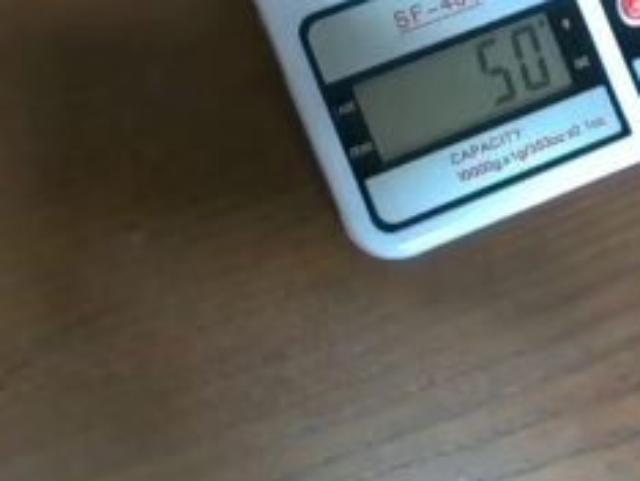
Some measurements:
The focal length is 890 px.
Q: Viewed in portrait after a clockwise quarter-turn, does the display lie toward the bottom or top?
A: bottom
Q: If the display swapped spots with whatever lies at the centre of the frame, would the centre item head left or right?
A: right
